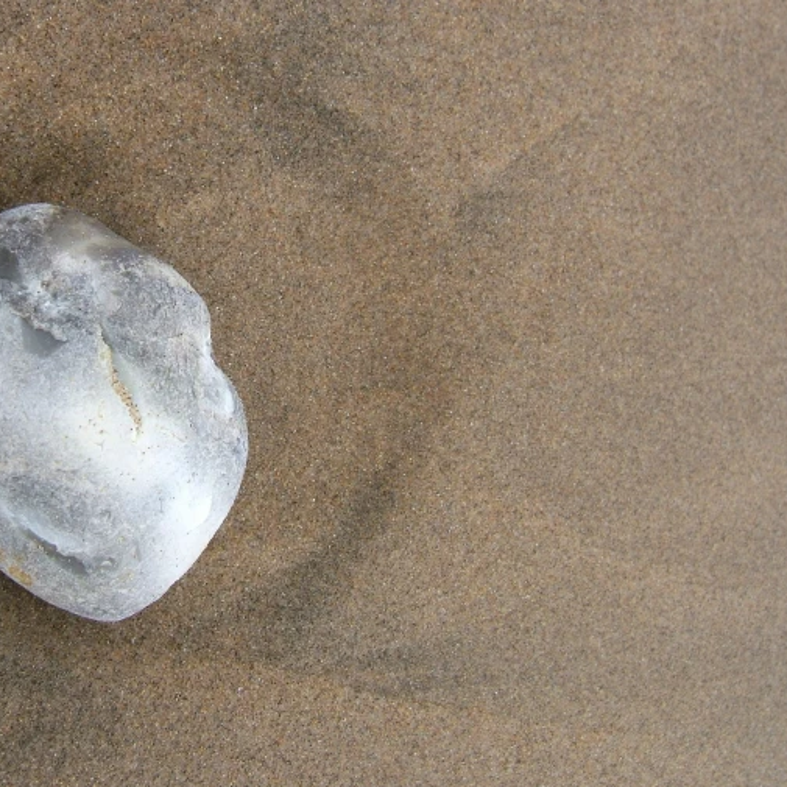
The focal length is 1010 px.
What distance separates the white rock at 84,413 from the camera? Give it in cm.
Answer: Approximately 19.7 cm
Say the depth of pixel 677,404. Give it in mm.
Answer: Approximately 268 mm
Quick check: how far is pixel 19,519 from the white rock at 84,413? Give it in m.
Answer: Approximately 0.026 m
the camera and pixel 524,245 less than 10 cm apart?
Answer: No
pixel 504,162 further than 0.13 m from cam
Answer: Yes
